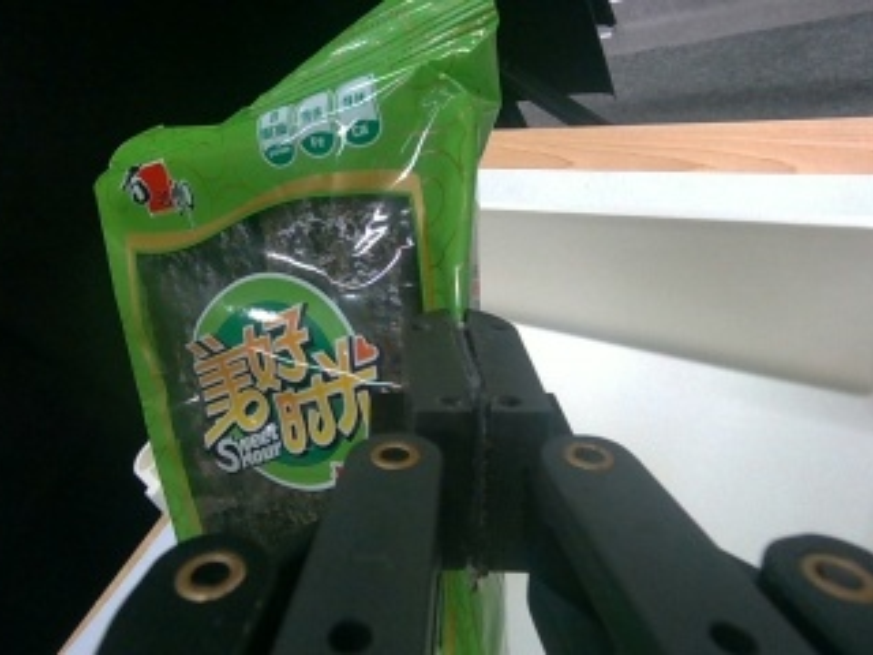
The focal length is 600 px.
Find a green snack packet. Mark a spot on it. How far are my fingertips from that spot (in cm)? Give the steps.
Where the fingertips would meet: at (452, 361), depth ≈ 11.2 cm
Green snack packet: at (287, 214), depth ≈ 12.5 cm
Forward = object depth - fingertip depth = 12.5 - 11.2 = 1.3 cm
Right of the fingertips ≈ -3.4 cm
Down from the fingertips ≈ -3.0 cm
Straight-line distance = sqrt(forward^2 + right^2 + down^2) = sqrt(1.3^2 + (-3.4)^2 + (-3.0)^2) = 4.7 cm
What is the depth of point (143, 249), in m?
0.131
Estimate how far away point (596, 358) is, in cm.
29.0
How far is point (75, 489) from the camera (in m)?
1.017
